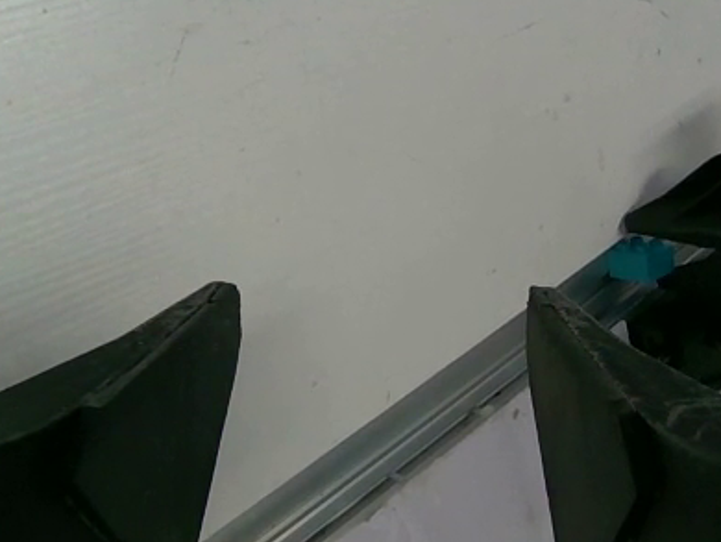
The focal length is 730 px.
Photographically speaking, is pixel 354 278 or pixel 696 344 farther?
pixel 696 344

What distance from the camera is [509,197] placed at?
0.416 m

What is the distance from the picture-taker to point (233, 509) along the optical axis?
345mm

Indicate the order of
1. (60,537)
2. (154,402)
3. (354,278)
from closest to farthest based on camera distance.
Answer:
(60,537), (154,402), (354,278)

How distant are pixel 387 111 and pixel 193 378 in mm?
260

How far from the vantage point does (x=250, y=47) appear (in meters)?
0.315

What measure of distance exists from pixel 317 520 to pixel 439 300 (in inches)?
5.06

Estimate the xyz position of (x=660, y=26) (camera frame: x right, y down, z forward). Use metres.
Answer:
(0.207, -0.168, 0.475)

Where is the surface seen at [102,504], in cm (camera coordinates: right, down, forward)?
(-3.0, 2.7, 8.9)

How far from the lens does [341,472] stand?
0.379m

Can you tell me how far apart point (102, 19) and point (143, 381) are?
0.224 meters

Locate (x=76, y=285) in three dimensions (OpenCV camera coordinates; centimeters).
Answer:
(-11.0, 0.5, 29.1)

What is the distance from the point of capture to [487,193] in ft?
1.333

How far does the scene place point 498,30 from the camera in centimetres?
39.4

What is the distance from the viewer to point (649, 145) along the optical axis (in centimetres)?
48.4

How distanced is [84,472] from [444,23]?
0.335 metres

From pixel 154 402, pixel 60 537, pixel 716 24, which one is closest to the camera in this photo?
pixel 60 537

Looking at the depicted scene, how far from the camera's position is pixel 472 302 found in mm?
411

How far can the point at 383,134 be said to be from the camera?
14.20 inches

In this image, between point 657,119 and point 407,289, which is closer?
point 407,289

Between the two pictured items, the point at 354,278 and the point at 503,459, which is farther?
the point at 503,459

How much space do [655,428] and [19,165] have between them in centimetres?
25.8

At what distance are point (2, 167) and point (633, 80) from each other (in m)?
0.379
